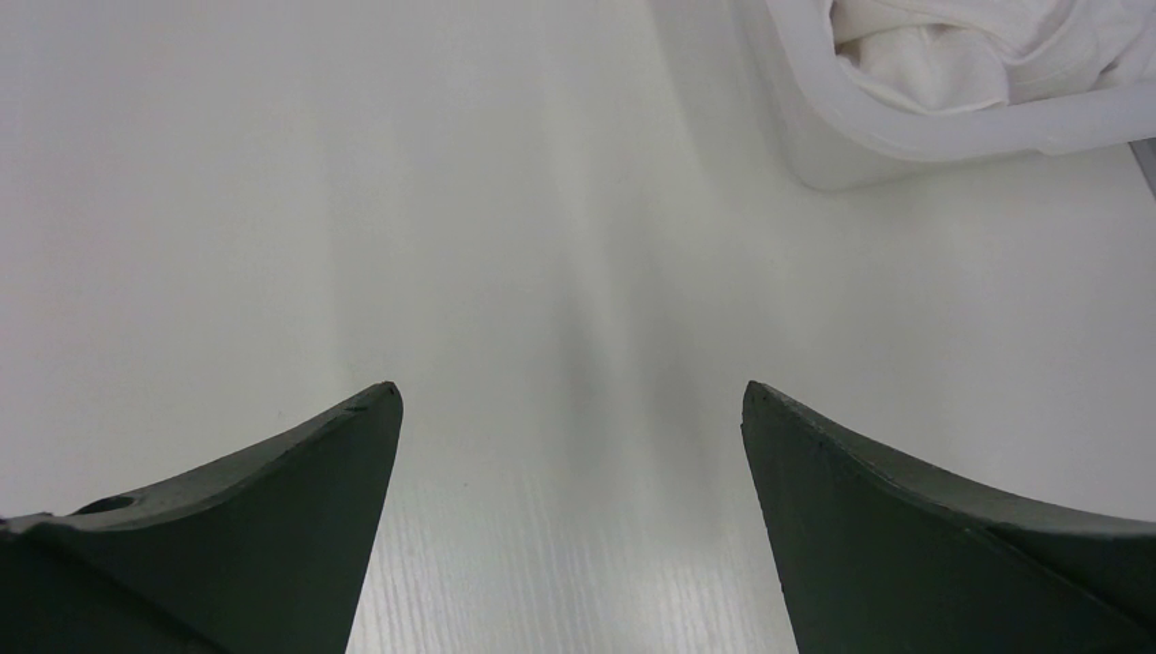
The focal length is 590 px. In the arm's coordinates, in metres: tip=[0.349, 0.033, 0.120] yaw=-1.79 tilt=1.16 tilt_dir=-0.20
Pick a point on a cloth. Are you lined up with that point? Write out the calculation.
Cloth: at (941, 55)
Spot straight below the gripper: (585, 437)
Gap right in the picture ≈ 0.119 m
Gap up in the picture ≈ 0.111 m
Picture right, in the arm's axes = (cos(yaw), sin(yaw)) = (cos(-1.79), sin(-1.79)) = (-0.217, -0.976)
Picture up, in the arm's axes = (-sin(yaw), cos(yaw)) = (0.976, -0.217)
Move = gap right * picture right + gap up * picture up = 0.119 * (-0.217, -0.976) + 0.111 * (0.976, -0.217) = (0.083, -0.140) m
Target = tip + move = (0.349, 0.033) + (0.083, -0.140) = (0.432, -0.107) m
Length of the move = sqrt(0.083^2 + (-0.140)^2) = 0.163 m
Lined up (within 0.02 m)? 0.163 >= 0.02, so no
